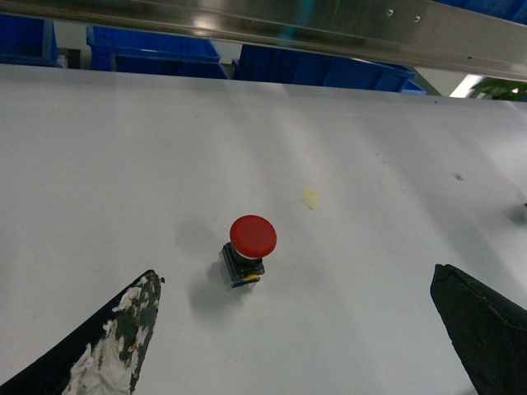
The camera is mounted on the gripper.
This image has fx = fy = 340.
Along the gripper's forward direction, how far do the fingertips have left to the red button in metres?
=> Roughly 0.140 meters ahead of the tips.
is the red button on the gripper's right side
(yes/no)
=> no
